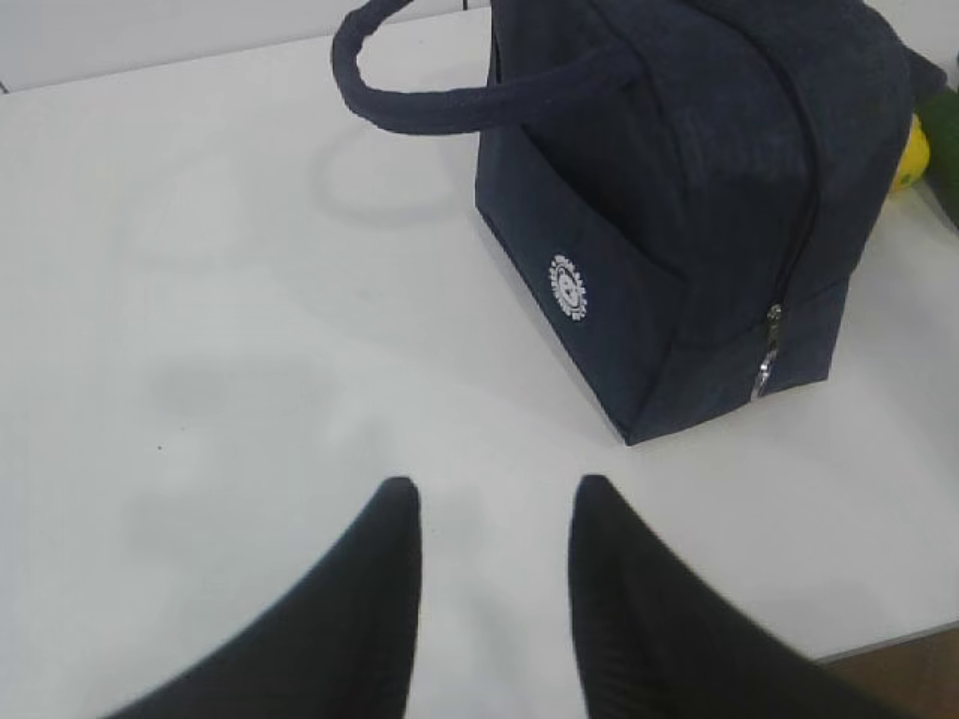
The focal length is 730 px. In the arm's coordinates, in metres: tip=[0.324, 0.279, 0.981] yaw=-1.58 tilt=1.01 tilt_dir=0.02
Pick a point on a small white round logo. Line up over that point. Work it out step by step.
Small white round logo: pixel (565, 286)
Where the gripper would land: below the picture
Error right in the picture ≈ 0.033 m
Error up in the picture ≈ 0.208 m
Picture right, in the arm's axes = (cos(yaw), sin(yaw)) = (cos(-1.58), sin(-1.58)) = (-0.009, -1.000)
Picture up, in the arm's axes = (-sin(yaw), cos(yaw)) = (1.000, -0.009)
Move = error right * picture right + error up * picture up = 0.033 * (-0.009, -1.000) + 0.208 * (1.000, -0.009) = (0.208, -0.035) m
New position = tip + move = (0.324, 0.279) + (0.208, -0.035) = (0.532, 0.244) m
Distance to move = sqrt(0.208^2 + (-0.035)^2) = 0.211 m
Lined up before moving (within 0.02 m)? 0.211 >= 0.02, so no
